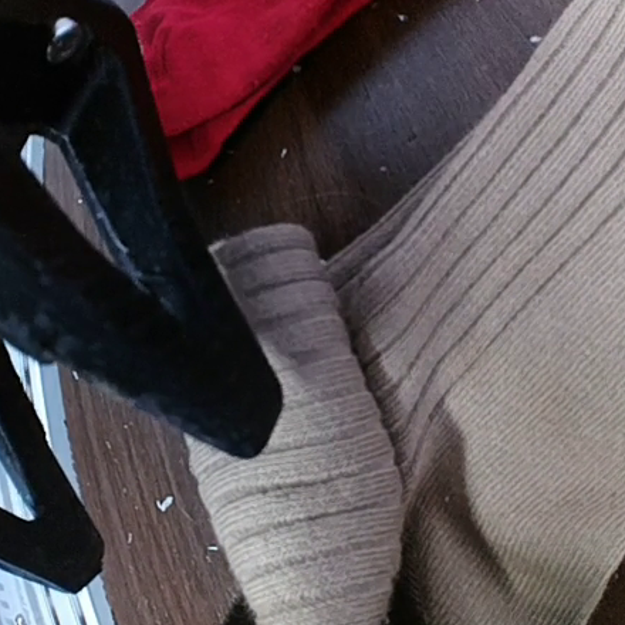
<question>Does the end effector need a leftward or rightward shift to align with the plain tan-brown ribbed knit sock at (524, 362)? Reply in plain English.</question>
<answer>Right, no doubt.</answer>
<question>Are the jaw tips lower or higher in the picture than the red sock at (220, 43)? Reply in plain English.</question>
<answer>The jaw tips are lower in the picture.</answer>
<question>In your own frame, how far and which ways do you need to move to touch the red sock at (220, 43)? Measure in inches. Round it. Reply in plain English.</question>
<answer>1 in left, 4 in up and 3 in forward to reach the red sock at (220, 43).</answer>
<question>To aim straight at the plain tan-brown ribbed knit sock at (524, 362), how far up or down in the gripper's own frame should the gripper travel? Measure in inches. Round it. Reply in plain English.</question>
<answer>Shift 2 in up to line up.</answer>
